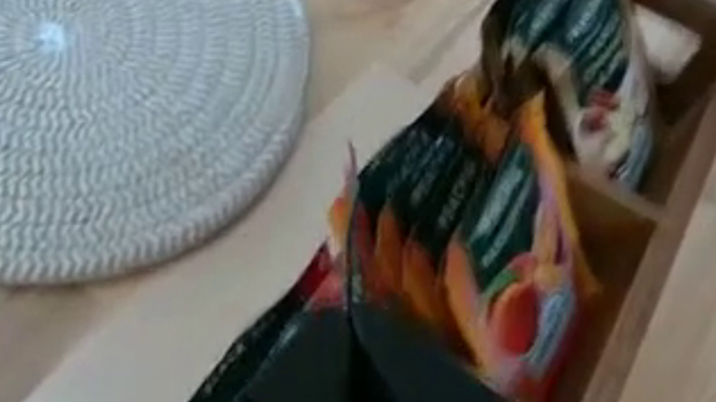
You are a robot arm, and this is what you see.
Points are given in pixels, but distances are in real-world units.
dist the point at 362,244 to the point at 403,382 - 9.6 centimetres
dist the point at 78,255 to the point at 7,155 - 4.6 centimetres
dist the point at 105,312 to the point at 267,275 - 5.3 centimetres
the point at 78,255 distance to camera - 22.4 centimetres
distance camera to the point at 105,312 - 22.3 centimetres
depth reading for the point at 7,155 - 23.8 centimetres
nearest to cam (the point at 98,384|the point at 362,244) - the point at 362,244
